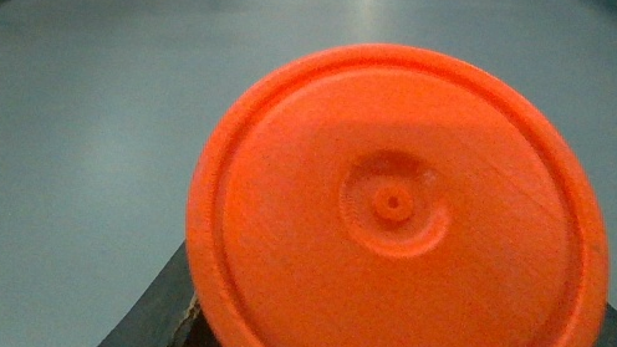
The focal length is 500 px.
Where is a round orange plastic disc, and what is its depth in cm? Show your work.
Location: (394, 226)
Edges: (188, 219), (601, 219)
Span in pixels = 601 − 188 = 413 px
Real span ≈ 5.3 cm
Depth = focal length × real span ÷ span in pixels = 500 × 5.3 ÷ 413 = 6.4 cm
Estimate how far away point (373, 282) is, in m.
0.06
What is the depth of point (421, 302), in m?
0.06
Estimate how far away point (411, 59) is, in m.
0.07
